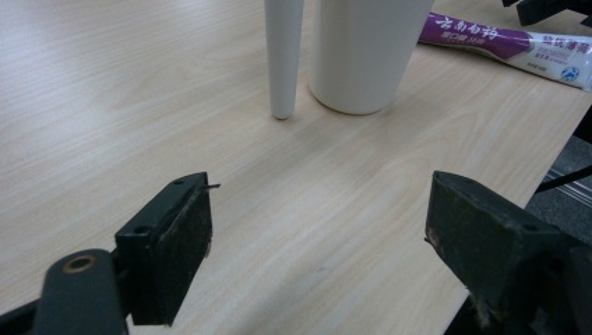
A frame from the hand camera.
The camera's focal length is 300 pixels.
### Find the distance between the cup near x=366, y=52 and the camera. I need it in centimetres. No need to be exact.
About 19 centimetres

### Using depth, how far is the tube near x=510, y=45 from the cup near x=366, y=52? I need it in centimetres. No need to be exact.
About 18 centimetres

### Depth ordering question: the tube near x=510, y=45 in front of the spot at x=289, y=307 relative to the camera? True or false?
False

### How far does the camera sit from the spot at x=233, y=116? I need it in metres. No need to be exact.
About 0.22 metres

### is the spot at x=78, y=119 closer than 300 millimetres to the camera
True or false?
True

